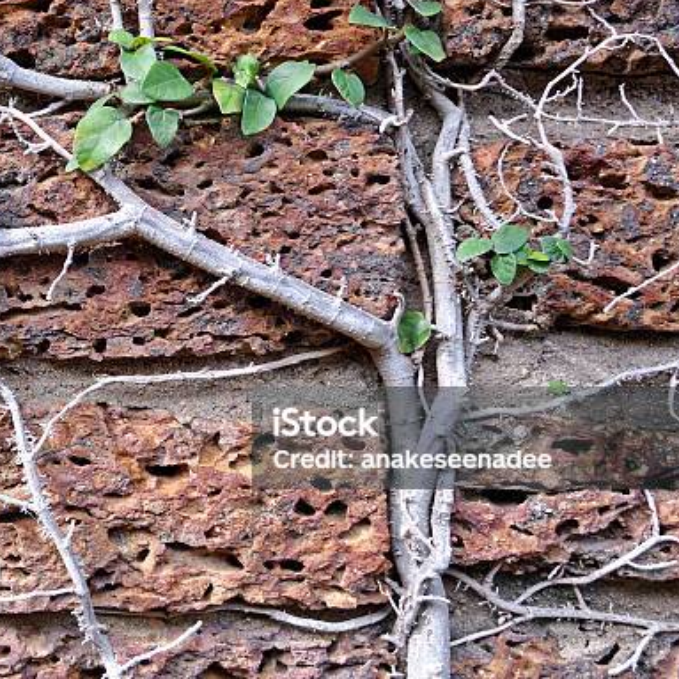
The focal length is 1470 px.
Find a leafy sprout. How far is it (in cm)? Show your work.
Location: (137, 93)
Edge pixels: (73, 169), (181, 46)
Size in pixels = √((181 − 73)² + (169 − 46)²) = 164 px
True size ≈ 12.2 cm
Depth = focal length × true size ÷ size in pixels = 1470 × 12.2 ÷ 164 = 109.4 cm
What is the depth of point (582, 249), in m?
1.134
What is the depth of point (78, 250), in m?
1.118
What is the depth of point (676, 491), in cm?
110.8
